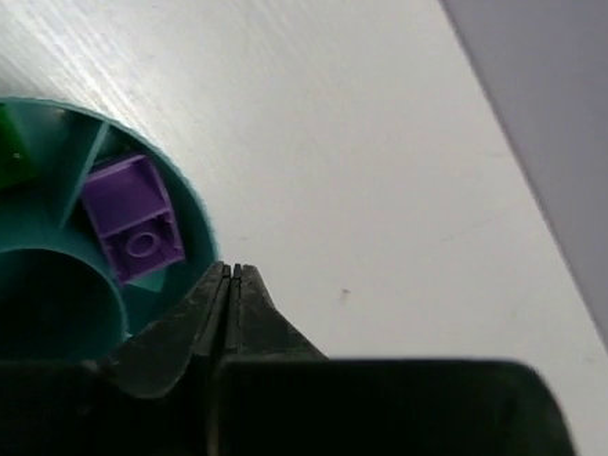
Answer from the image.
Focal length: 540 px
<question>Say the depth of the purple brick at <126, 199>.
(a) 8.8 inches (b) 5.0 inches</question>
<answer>(a)</answer>
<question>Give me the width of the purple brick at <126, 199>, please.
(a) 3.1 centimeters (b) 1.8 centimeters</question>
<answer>(a)</answer>
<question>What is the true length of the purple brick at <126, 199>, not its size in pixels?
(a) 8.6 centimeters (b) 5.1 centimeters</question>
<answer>(b)</answer>
